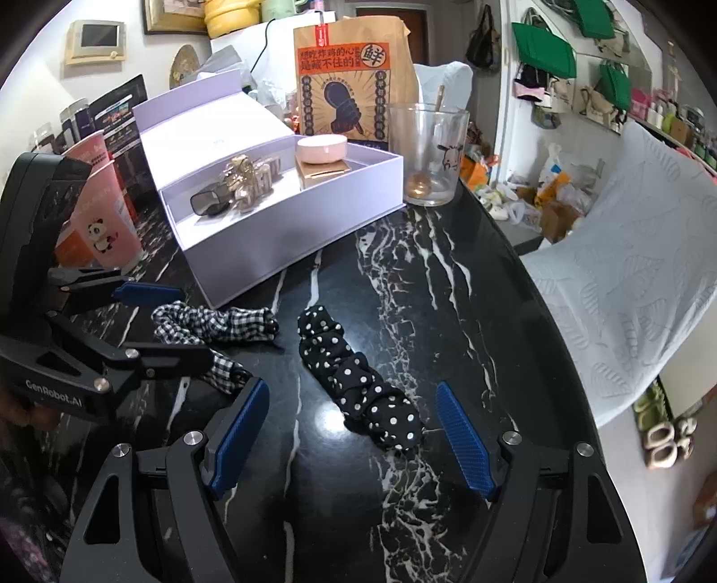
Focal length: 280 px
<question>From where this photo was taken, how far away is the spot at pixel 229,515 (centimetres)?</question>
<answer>It's 10.1 cm away.</answer>
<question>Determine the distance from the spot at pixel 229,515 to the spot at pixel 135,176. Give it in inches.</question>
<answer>Approximately 21.9 in.</answer>
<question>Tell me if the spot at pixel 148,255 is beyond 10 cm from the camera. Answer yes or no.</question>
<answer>yes</answer>
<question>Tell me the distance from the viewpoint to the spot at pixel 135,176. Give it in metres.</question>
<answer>It's 0.356 m away.</answer>
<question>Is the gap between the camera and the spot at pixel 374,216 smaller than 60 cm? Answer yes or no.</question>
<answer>yes</answer>
